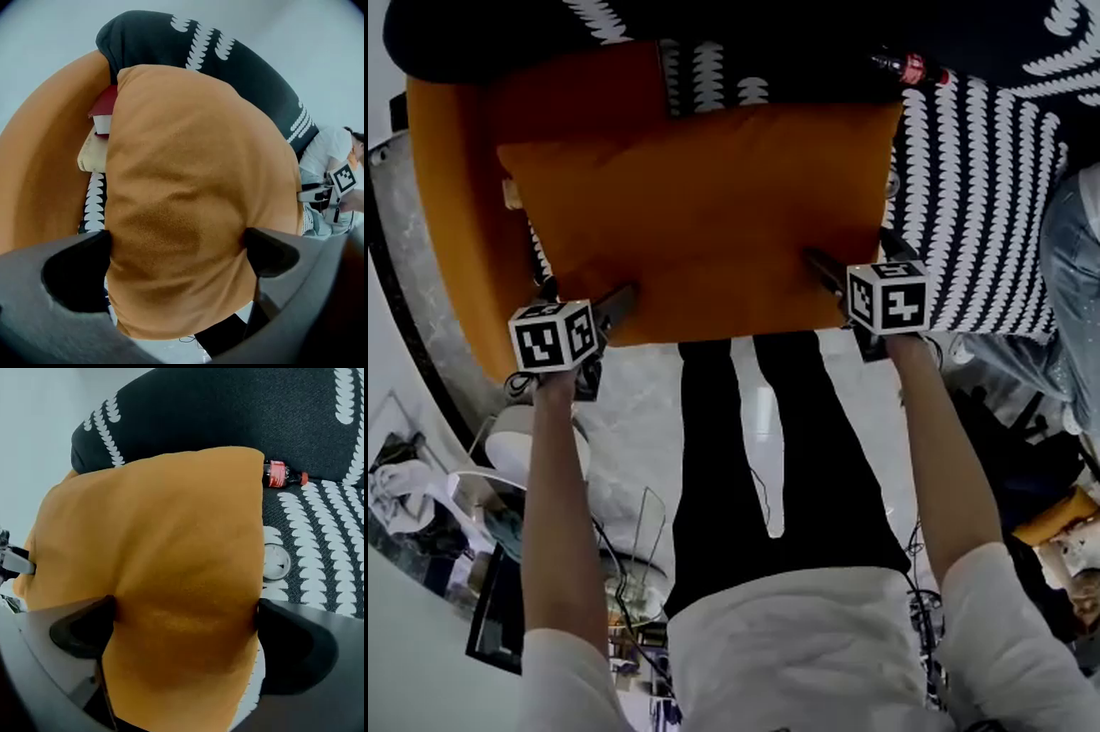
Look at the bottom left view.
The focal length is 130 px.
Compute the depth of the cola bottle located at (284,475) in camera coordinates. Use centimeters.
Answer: Estimated at 19.6cm.
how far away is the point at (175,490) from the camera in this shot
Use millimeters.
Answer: 109mm from the camera.
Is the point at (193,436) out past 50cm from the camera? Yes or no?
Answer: no
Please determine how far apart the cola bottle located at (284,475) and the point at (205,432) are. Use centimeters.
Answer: approx 19.4cm
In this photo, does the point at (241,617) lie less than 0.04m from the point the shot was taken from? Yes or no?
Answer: no
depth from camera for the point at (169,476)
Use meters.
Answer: Looks like 0.111m.
